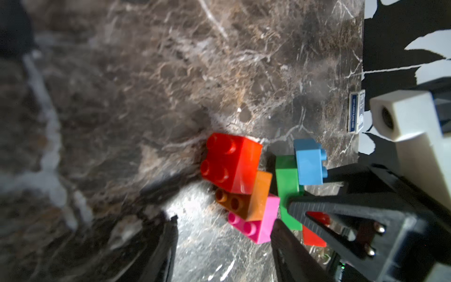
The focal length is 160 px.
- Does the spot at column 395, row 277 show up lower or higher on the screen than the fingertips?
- lower
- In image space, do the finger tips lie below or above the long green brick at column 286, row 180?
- below
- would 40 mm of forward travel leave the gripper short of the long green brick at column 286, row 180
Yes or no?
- yes
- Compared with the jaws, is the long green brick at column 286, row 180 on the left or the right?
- right
